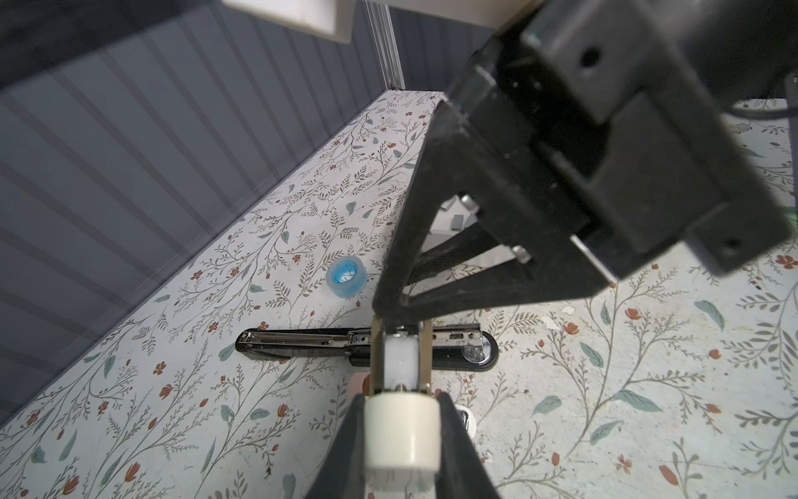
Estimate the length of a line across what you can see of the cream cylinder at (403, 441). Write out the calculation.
True size ≈ 1.9 cm
Edge pixels: (364, 441), (440, 441)
Apparent size = 440 - 364 = 76 px
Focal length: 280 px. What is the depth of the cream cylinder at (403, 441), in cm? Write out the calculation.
Depth = focal length × true size / apparent size = 280 × 1.9 / 76 = 7.0 cm
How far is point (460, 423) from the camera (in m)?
0.078
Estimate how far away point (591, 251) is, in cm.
7.2
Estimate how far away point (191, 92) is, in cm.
46.1
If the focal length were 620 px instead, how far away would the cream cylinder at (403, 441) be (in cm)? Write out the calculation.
Depth = focal length × true size / apparent size = 620 × 1.9 / 76 = 15.5 cm
